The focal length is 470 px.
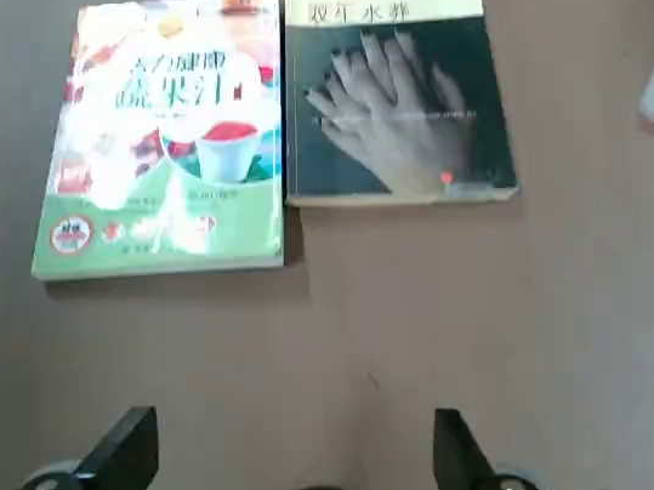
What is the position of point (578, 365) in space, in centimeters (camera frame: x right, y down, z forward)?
(15.9, 7.6, 29.4)

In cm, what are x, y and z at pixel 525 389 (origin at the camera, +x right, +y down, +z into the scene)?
(12.4, 9.0, 28.9)

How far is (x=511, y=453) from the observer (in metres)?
0.275

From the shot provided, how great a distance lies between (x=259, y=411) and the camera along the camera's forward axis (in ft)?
0.940

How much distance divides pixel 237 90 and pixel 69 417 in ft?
0.840

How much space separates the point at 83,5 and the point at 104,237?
239 mm

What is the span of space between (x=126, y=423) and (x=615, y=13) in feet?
1.560

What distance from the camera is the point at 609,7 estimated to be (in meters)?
0.406

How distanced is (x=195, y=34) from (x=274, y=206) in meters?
0.176

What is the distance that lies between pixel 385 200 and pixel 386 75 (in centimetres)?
10.5

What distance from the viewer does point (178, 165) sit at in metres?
0.339

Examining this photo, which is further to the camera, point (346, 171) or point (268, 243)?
point (346, 171)

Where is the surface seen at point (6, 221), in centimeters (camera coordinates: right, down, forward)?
(-23.4, -1.7, 34.0)

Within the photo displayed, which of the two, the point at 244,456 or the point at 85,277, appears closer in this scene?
the point at 244,456

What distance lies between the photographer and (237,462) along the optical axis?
275 millimetres

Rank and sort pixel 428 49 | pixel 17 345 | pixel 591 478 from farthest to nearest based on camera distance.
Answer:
1. pixel 428 49
2. pixel 17 345
3. pixel 591 478

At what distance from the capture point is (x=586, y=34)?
0.396 metres

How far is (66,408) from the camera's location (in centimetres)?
28.9

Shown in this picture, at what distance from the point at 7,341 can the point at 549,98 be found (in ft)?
1.410

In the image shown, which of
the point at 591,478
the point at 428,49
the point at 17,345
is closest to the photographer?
the point at 591,478

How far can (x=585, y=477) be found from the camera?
26.9 cm

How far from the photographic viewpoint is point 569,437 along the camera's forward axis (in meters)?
0.278
